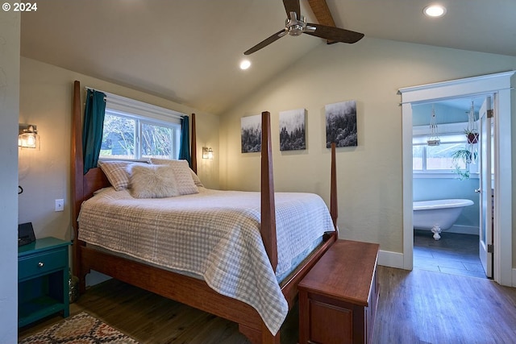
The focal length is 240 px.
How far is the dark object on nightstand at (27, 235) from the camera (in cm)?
201.4
